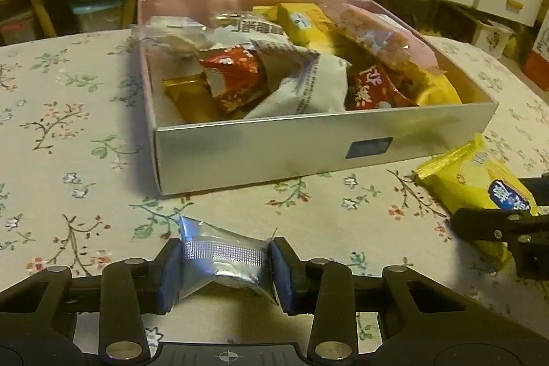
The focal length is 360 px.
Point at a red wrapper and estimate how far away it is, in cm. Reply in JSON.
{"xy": [233, 72], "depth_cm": 20.7}
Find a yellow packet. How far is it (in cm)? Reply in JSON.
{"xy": [464, 178], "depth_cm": 19.3}
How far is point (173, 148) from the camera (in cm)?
17.1
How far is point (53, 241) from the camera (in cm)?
17.1
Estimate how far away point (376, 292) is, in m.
0.090
